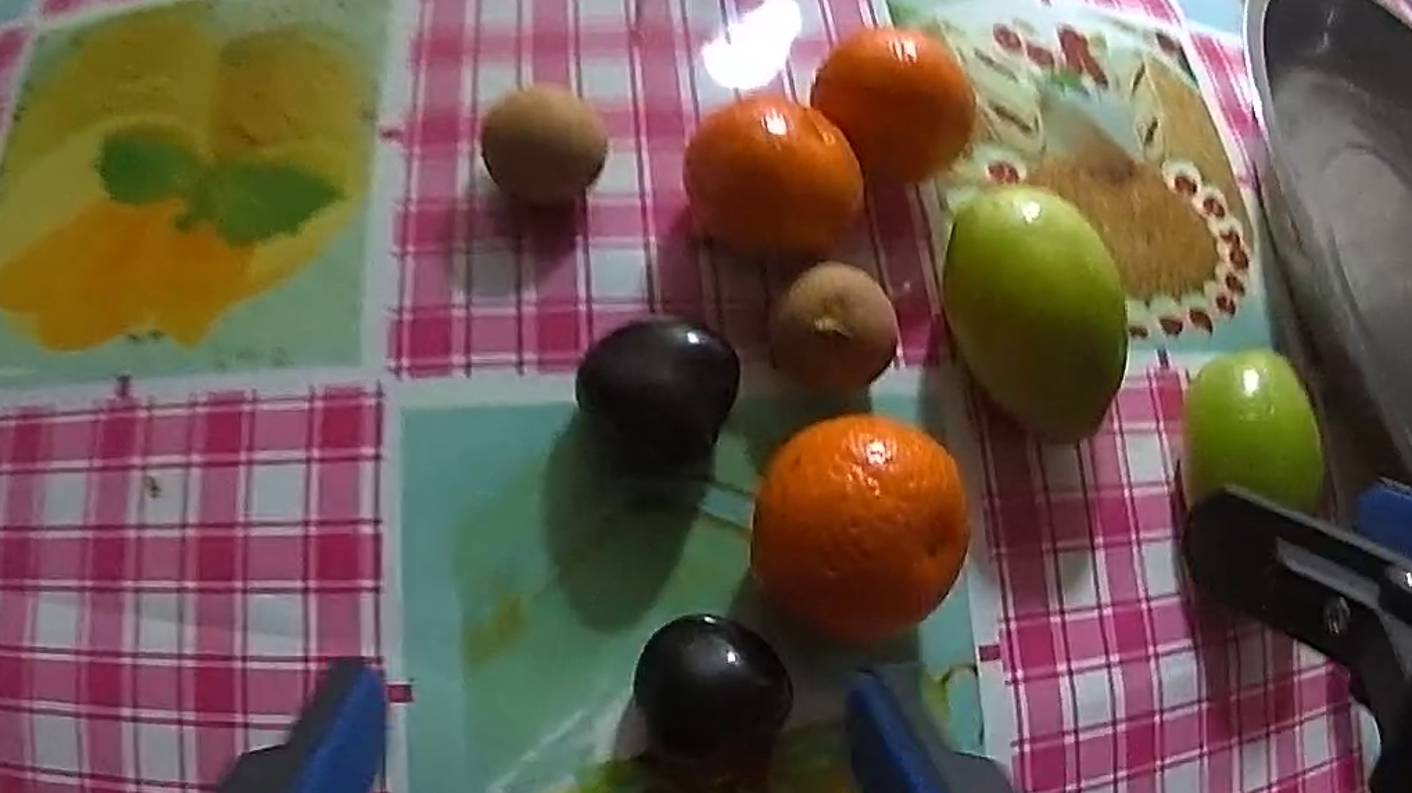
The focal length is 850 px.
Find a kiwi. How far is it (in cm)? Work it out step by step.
Position in the image: (837, 336)
Edges: (834, 264), (834, 393)
Apparent span = 393 - 264 = 129 px
Physical span: about 2.4 cm
Distance from the camera = focal length * physical span / apparent span = 850 * 2.4 / 129 = 15.8 cm
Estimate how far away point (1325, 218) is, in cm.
19.4
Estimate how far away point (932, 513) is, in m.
0.129
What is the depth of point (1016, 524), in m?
0.163
